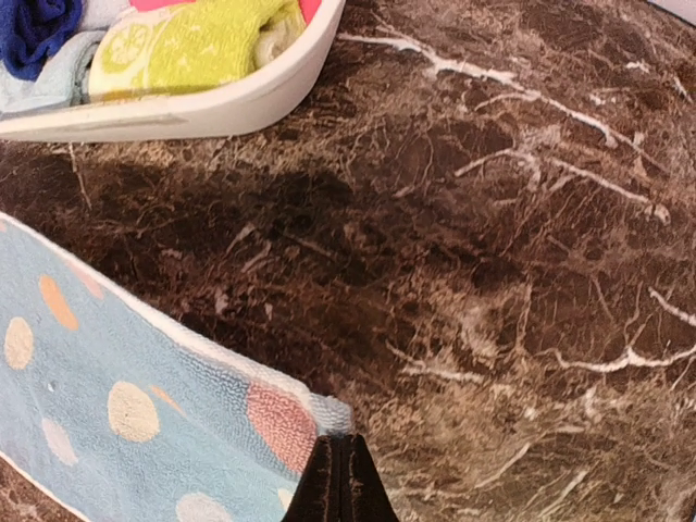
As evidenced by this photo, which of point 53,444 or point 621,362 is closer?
point 53,444

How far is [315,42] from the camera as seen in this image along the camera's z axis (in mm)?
142

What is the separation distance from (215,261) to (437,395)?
0.501 ft

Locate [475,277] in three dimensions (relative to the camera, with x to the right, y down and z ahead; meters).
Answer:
(0.078, 0.009, 0.202)

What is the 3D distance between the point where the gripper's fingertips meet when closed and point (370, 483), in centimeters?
2.6

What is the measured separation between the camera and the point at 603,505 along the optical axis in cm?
17.3

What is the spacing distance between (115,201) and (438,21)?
265 mm

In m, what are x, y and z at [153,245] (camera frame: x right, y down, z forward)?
(-0.121, -0.011, 0.225)

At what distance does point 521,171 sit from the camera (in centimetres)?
20.5

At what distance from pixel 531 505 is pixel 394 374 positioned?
0.13 metres

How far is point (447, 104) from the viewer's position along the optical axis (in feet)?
0.70

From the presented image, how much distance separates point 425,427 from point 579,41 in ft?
0.97

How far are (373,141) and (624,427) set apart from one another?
251 millimetres

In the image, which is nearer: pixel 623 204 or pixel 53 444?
pixel 53 444

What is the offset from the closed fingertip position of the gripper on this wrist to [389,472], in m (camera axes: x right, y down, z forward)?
(0.030, 0.072, 0.101)

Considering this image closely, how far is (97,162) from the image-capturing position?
0.24 meters

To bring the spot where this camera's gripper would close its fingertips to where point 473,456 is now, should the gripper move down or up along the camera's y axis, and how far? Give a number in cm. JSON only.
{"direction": "down", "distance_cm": 6.3}

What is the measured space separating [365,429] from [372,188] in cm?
13.9

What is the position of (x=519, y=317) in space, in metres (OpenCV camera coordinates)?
(0.105, 0.032, 0.197)

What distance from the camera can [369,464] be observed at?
76 millimetres

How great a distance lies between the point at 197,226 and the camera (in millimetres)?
223

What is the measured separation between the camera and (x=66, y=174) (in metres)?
0.24

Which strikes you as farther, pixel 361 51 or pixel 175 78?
pixel 361 51

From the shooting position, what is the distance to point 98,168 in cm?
23.8

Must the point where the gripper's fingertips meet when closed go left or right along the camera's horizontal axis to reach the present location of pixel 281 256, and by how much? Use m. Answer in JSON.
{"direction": "left", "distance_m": 0.033}
